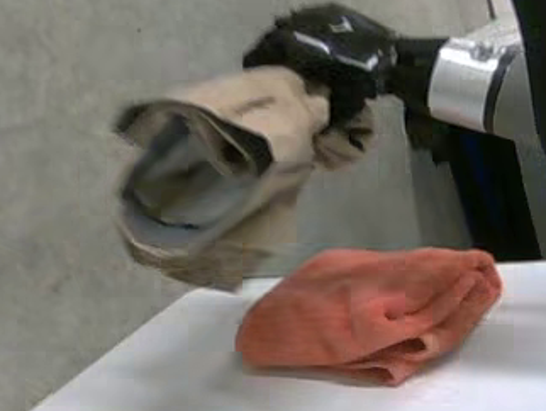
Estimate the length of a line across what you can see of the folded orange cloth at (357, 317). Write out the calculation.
Physical size ~ 22.7 cm
Edge pixels: (243, 317), (482, 317)
Size in the image = 482 - 243 = 239 px
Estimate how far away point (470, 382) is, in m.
0.53
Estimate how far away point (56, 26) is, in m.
0.87
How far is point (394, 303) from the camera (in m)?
0.56
